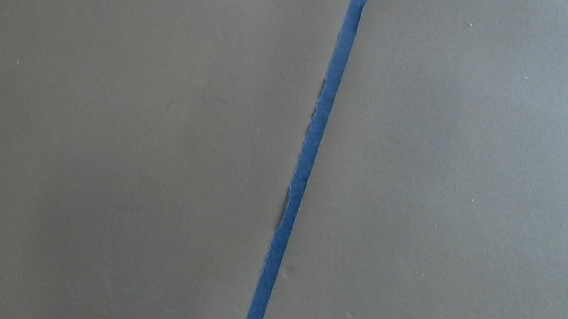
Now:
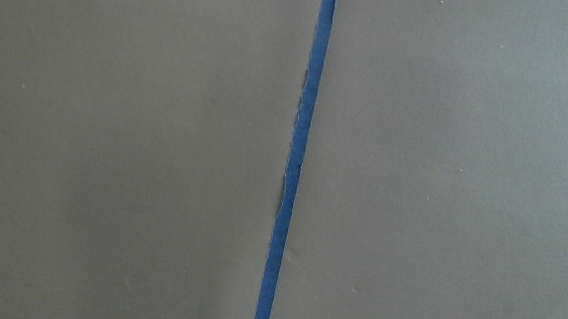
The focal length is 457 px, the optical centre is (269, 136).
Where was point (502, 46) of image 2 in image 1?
[526, 77]
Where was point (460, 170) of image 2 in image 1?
[471, 201]
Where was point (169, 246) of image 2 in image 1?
[158, 250]
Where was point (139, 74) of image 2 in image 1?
[146, 63]
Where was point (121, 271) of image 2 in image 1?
[103, 272]
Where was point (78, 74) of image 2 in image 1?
[80, 56]
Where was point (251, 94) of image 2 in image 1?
[264, 98]
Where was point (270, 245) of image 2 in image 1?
[266, 259]
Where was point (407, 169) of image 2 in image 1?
[417, 194]
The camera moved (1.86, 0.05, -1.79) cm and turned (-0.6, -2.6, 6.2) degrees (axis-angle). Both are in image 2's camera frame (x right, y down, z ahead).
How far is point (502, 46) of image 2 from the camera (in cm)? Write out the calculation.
Match in image 1: (526, 77)
Lens distortion: small
Corrected for the turn = (526, 77) rotated by (0.6, 2.6, -6.2) degrees = (546, 41)
Shift in x = 546 - 502 = 44 px
Pixels from centre = 546 - 269 = 277 px
Depth = (focal length * move right - pixels from centre * move ahead) / shift = (457 * 1.86 - 277 * (-1.79)) / 44 = (850.02 - (-495.83)) / 44 = 1345.85 / 44 = 30.6 cm
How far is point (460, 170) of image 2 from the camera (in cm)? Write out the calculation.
Match in image 1: (471, 201)
Lens distortion: small
Corrected for the turn = (471, 201) rotated by (0.6, 2.6, -6.2) degrees = (502, 174)
Shift in x = 502 - 460 = 42 px
Pixels from centre = 502 - 269 = 233 px
Depth = (focal length * move right - pixels from centre * move ahead) / shift = (457 * 1.86 - 233 * (-1.79)) / 42 = (850.02 - (-417.07)) / 42 = 1267.09 / 42 = 30.2 cm
